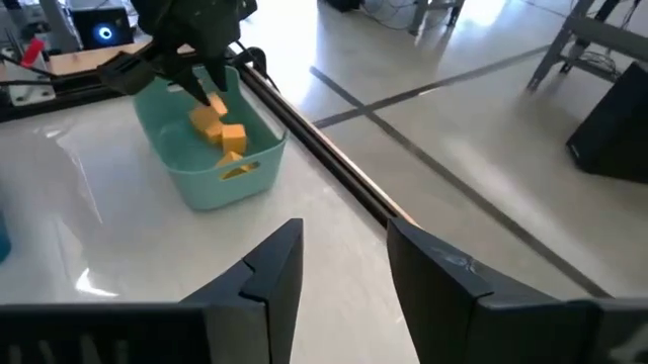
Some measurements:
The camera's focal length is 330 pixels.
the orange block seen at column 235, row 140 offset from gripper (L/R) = 5 in to the left
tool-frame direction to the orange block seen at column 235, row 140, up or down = down
